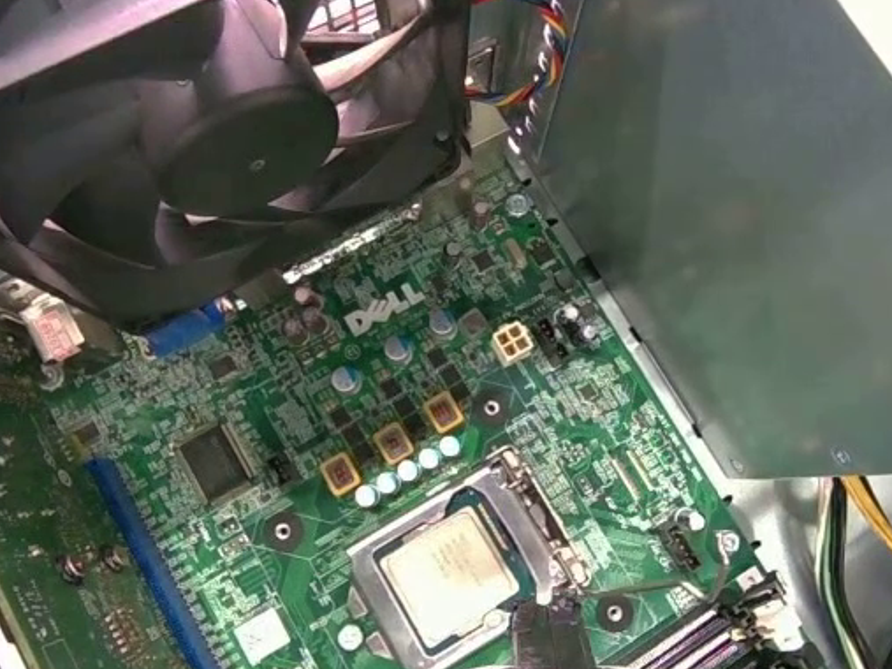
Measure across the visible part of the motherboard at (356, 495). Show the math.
True span ≈ 18.3 cm
Endpoints: (2, 611), (657, 397)
Apparent span = sqrt((657 - 2)^2 + (611 - 397)^2) = 689 px
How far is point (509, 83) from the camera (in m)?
0.215
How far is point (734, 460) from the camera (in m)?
0.227
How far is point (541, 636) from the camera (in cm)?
13.1
